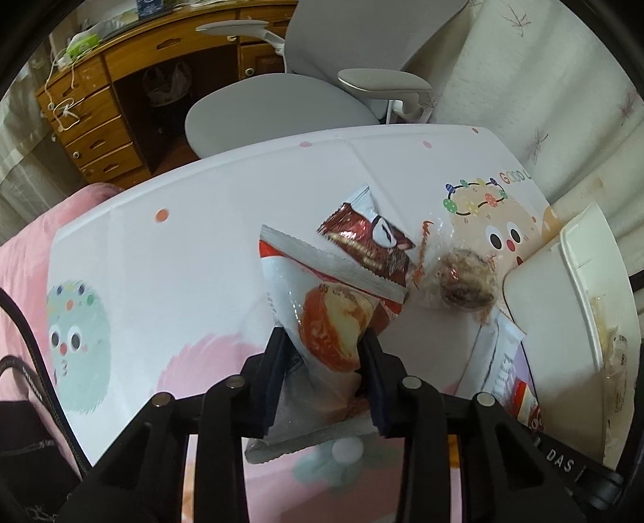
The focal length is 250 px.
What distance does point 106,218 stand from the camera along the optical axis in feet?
0.56

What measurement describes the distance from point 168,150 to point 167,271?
4.247 feet

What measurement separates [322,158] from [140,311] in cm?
20.3

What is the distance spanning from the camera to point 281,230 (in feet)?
0.61

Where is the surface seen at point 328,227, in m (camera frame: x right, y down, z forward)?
(0.005, -0.024, 0.180)

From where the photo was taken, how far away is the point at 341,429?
0.10 m

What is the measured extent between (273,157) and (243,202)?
57 millimetres

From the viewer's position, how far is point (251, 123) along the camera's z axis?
1.724 feet

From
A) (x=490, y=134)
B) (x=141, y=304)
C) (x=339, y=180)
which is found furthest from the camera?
(x=490, y=134)

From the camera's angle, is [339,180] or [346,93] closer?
[339,180]

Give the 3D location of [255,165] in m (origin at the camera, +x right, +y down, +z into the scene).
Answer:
(-0.059, -0.086, 0.210)

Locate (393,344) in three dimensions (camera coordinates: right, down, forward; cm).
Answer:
(5.0, 5.7, 16.1)

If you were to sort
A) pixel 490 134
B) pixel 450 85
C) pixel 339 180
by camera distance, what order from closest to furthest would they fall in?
pixel 339 180 → pixel 490 134 → pixel 450 85

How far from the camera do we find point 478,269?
16.2 cm

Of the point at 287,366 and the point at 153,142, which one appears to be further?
the point at 153,142

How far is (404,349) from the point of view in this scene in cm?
16.1

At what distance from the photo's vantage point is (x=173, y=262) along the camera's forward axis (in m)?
0.16

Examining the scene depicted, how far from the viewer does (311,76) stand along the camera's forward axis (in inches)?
25.43

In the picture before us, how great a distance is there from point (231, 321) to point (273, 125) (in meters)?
0.52

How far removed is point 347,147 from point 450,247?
13.9 centimetres

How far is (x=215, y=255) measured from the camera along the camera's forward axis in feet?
0.56

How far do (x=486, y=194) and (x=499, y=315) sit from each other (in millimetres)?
158

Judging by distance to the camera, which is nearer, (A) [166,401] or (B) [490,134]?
(A) [166,401]
